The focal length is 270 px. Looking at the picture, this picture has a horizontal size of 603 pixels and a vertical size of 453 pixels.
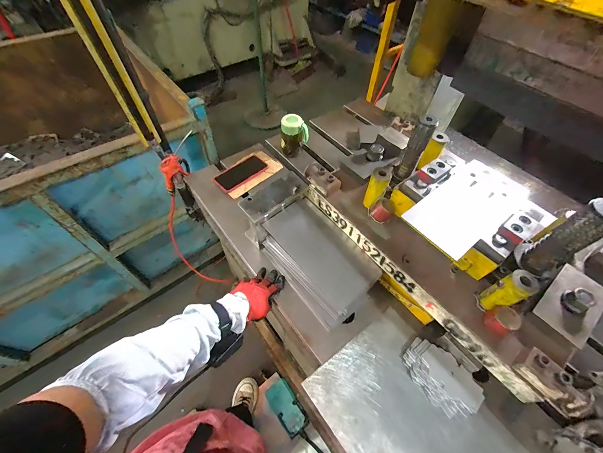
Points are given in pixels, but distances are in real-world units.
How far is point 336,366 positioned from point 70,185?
991 mm

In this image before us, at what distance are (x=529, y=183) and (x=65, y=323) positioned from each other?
89.04 inches

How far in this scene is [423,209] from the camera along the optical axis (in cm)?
52.2

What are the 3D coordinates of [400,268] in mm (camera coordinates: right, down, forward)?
(202, 85, 549)

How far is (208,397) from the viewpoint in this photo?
1.147 meters

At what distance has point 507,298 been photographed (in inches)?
17.59

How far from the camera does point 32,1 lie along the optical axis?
180.7 cm

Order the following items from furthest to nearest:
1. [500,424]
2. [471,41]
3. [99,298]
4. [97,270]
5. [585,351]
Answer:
[99,298] → [97,270] → [585,351] → [500,424] → [471,41]

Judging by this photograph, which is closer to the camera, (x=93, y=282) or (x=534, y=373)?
(x=534, y=373)

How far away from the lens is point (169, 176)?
0.846 m

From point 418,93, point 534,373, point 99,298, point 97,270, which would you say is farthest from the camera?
point 99,298

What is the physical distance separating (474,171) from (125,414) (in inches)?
28.08

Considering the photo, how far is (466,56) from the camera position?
0.358 metres

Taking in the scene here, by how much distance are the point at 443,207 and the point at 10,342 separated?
5.733 ft

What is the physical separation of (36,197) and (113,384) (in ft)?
2.895

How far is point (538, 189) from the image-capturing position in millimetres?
1164

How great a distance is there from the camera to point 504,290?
448 mm

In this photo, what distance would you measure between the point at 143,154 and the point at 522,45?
1097 millimetres

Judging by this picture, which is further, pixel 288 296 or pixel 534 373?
pixel 288 296

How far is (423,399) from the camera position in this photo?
525 millimetres

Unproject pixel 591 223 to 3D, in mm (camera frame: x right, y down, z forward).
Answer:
(416, -5, 388)

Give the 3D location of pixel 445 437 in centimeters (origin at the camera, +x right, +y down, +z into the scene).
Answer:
(26.3, 38.5, 49.3)

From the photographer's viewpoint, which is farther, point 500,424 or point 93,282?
point 93,282
